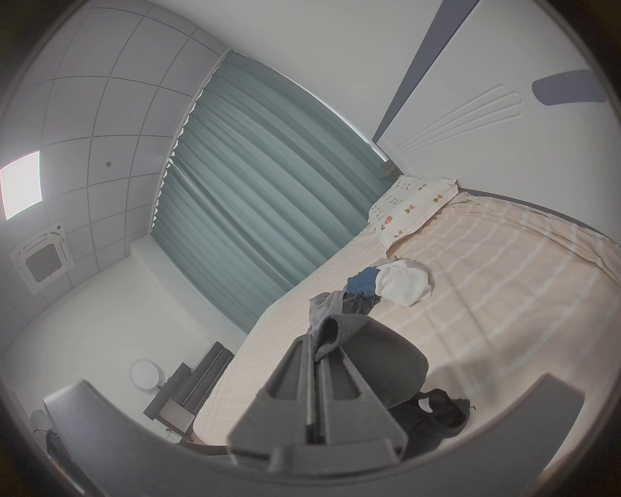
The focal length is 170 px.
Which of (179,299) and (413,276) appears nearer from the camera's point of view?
(413,276)

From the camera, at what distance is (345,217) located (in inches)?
64.31

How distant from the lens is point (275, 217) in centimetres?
180.2

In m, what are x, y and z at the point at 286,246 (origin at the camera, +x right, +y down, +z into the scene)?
(-0.272, -0.032, 1.914)

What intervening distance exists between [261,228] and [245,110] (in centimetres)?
133.8

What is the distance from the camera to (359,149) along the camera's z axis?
1.364 metres

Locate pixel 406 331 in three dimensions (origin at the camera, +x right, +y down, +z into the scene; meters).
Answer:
(0.245, 0.207, 0.361)

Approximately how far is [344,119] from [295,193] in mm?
844

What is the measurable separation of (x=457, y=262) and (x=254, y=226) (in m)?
1.884

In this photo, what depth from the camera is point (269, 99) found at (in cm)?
131.4

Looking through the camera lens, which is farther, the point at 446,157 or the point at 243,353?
the point at 243,353

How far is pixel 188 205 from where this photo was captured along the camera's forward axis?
6.620 feet

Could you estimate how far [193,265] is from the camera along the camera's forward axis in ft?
8.083

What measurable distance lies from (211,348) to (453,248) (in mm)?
3180

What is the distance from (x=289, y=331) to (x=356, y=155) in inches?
60.08

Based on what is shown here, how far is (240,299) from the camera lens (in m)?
2.475

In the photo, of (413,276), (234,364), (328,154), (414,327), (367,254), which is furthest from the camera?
(328,154)

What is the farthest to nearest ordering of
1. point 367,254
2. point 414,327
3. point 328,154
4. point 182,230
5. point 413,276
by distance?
point 182,230 > point 328,154 > point 367,254 > point 413,276 > point 414,327

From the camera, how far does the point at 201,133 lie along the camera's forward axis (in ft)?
5.162

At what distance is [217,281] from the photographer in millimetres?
2445

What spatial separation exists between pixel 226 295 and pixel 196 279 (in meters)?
0.678

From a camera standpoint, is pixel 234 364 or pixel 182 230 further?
pixel 182 230

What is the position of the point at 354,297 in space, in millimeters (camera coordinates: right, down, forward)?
(152, 166, 549)
